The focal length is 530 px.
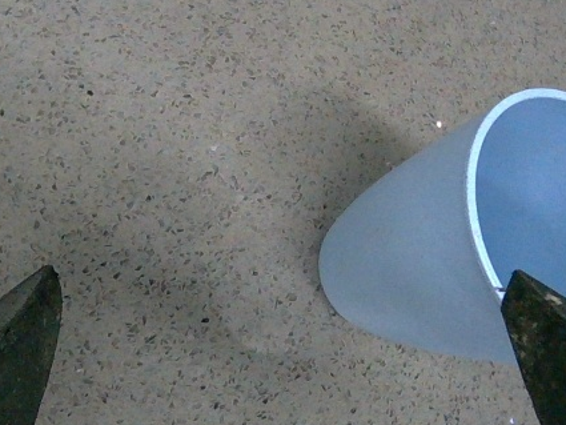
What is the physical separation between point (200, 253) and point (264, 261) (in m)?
0.03

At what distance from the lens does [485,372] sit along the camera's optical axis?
10.17 inches

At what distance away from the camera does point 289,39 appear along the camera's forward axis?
257mm

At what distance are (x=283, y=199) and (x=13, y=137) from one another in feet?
0.37

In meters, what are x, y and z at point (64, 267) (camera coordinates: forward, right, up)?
(0.187, -0.080, -0.020)

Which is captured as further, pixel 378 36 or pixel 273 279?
pixel 378 36

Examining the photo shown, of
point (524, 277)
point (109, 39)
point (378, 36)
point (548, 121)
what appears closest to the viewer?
point (524, 277)

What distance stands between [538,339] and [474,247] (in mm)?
40

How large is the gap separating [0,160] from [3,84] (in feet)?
0.10

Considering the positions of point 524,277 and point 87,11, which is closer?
point 524,277

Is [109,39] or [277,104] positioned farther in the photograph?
[277,104]

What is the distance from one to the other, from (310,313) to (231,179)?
6.5cm

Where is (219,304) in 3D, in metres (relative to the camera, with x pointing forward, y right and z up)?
(0.210, -0.026, -0.036)

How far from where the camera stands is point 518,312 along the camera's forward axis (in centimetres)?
10.4

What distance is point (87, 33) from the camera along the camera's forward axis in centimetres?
21.3

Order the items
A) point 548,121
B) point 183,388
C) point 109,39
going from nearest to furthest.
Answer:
point 548,121 < point 183,388 < point 109,39

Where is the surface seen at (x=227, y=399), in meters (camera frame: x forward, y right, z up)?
(0.202, -0.022, -0.071)

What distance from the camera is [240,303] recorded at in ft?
0.70

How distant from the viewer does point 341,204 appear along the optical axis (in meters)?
0.25

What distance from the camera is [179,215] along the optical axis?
21.1 centimetres

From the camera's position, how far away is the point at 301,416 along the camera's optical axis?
0.21 meters

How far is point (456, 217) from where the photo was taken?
141 millimetres

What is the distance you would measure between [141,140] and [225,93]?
0.04m
